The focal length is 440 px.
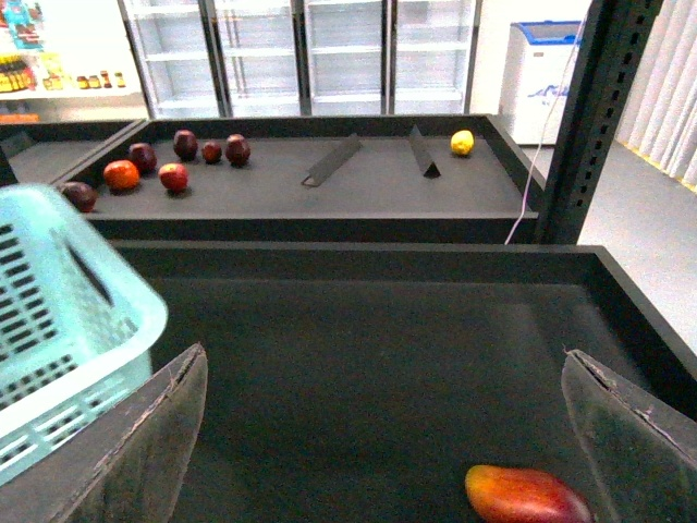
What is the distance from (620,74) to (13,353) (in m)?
0.903

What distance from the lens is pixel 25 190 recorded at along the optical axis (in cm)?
45.4

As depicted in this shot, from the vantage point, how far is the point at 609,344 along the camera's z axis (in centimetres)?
66.5

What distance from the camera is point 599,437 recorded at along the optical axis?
0.285 ft

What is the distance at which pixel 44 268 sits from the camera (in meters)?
0.482

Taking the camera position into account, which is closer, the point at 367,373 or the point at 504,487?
the point at 504,487

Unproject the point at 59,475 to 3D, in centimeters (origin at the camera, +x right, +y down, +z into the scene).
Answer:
(-4.2, 3.0, 6.2)

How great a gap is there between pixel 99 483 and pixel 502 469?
49.5cm

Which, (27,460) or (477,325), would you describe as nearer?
(27,460)

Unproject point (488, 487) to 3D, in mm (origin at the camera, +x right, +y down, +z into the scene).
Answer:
(145, 229, 446)

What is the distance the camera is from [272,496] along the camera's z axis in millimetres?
475

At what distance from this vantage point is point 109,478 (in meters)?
0.064

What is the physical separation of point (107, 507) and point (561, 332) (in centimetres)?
73.3

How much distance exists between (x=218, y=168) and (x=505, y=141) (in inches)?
34.10

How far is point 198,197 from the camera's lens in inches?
44.49

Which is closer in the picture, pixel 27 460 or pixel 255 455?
pixel 27 460

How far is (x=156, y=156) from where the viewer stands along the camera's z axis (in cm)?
142.0

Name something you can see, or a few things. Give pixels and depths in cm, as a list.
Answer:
- black post [576,120]: 70.6 cm
- elongated orange-yellow fruit [526,494]: 42.8 cm
- yellow fruit [464,141]: 132.6 cm
